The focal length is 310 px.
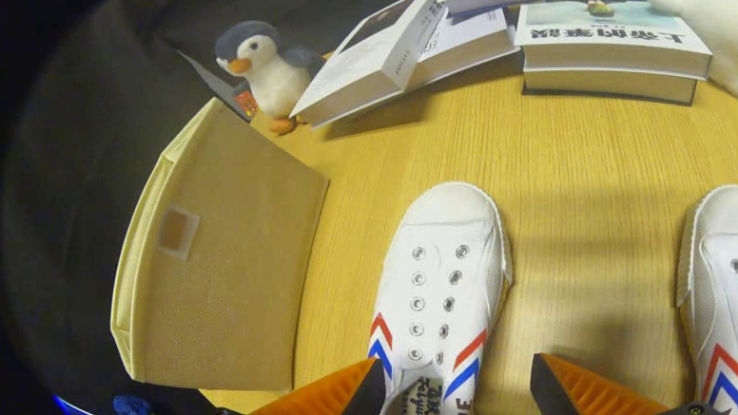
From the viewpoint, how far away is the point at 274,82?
17.32 inches

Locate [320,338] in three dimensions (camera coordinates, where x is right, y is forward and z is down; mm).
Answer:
(-54, 279, 142)

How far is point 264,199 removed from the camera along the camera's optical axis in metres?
0.291

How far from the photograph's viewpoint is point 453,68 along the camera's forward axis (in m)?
0.294

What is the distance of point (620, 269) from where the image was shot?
0.152 meters

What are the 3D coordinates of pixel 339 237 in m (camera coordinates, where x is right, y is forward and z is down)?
(-0.031, 0.319, 0.035)

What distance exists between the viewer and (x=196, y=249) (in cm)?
22.5

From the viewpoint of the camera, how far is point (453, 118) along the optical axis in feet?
0.998

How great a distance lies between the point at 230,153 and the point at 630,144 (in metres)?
0.338

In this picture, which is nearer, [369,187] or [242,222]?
[242,222]

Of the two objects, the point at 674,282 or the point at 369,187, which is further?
the point at 369,187

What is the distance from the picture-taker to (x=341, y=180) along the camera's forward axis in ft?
1.185

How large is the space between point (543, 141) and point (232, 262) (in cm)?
29.2

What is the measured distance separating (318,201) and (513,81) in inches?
10.26

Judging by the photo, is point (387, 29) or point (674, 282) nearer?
point (674, 282)

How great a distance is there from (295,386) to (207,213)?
8.40 inches

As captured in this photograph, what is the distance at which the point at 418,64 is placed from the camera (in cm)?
29.9

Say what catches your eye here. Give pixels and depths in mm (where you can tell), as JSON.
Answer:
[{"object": "wooden table", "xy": [599, 170], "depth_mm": 190}, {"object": "beige fabric storage box", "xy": [219, 265], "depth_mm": 241}, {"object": "penguin plush", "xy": [266, 70], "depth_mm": 424}, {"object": "white plush toy", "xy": [737, 28]}]
